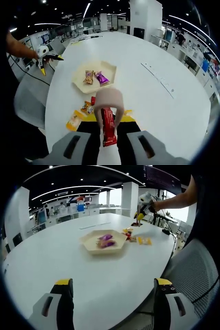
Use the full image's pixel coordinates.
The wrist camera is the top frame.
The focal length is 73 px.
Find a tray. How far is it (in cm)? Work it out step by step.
Location: (82, 86)
Edges: (73, 83), (116, 68)
Apparent span = sqrt((116 - 73)^2 + (83 - 68)^2) = 46 px
Actual span ≈ 21.1 cm
Distance = focal length * actual span / apparent span = 73 * 21.1 / 46 = 33.5 cm
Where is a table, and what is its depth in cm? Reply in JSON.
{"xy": [151, 110], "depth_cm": 22.1}
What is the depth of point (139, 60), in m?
0.455
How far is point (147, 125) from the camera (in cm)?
18.6
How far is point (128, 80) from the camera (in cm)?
32.9
